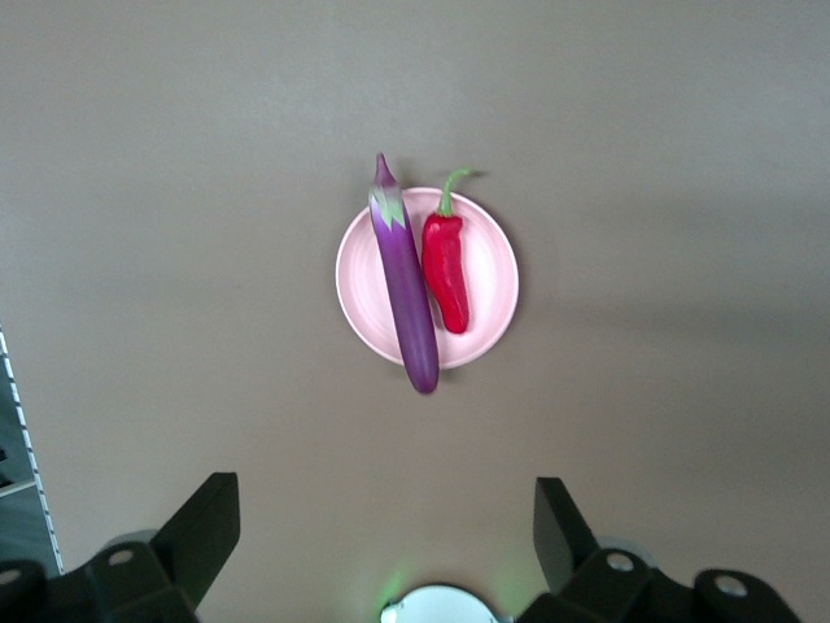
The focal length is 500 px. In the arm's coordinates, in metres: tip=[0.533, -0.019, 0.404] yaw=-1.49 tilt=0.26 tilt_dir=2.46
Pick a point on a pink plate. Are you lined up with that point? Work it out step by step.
Pink plate: at (490, 273)
Going straight down, the gripper lands at: (476, 273)
Error right in the image ≈ 0.016 m
Error up in the image ≈ 0.002 m
Image right, in the arm's axes = (cos(yaw), sin(yaw)) = (cos(-1.49), sin(-1.49)) = (0.081, -0.997)
Image up, in the arm's axes = (-sin(yaw), cos(yaw)) = (0.997, 0.081)
Move = error right × image right + error up × image up = 0.016 × (0.081, -0.997) + 0.002 × (0.997, 0.081) = (0.003, -0.016) m
New position = tip + move = (0.533, -0.019) + (0.003, -0.016) = (0.536, -0.035) m
Length of the move = √(0.003² + (-0.016)²) = 0.016 m
Lined up (within 0.02 m)? 0.016 < 0.02, so yes
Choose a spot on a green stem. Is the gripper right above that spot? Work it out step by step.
Green stem: at (445, 210)
Going straight down, the gripper lands at: (476, 273)
Error right in the image ≈ -0.028 m
Error up in the image ≈ 0.070 m
Image right, in the arm's axes = (cos(yaw), sin(yaw)) = (cos(-1.49), sin(-1.49)) = (0.081, -0.997)
Image up, in the arm's axes = (-sin(yaw), cos(yaw)) = (0.997, 0.081)
Move = error right × image right + error up × image up = -0.028 × (0.081, -0.997) + 0.070 × (0.997, 0.081) = (0.068, 0.034) m
New position = tip + move = (0.533, -0.019) + (0.068, 0.034) = (0.601, 0.015) m
Length of the move = √(0.068² + 0.034²) = 0.076 m
Lined up (within 0.02 m)? 0.076 ≥ 0.02, so no
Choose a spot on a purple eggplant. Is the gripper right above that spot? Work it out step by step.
Purple eggplant: at (391, 219)
Going straight down, the gripper lands at: (476, 273)
Error right in the image ≈ -0.078 m
Error up in the image ≈ 0.063 m
Image right, in the arm's axes = (cos(yaw), sin(yaw)) = (cos(-1.49), sin(-1.49)) = (0.081, -0.997)
Image up, in the arm's axes = (-sin(yaw), cos(yaw)) = (0.997, 0.081)
Move = error right × image right + error up × image up = -0.078 × (0.081, -0.997) + 0.063 × (0.997, 0.081) = (0.056, 0.083) m
New position = tip + move = (0.533, -0.019) + (0.056, 0.083) = (0.589, 0.064) m
Length of the move = √(0.056² + 0.083²) = 0.100 m
Lined up (within 0.02 m)? 0.100 ≥ 0.02, so no
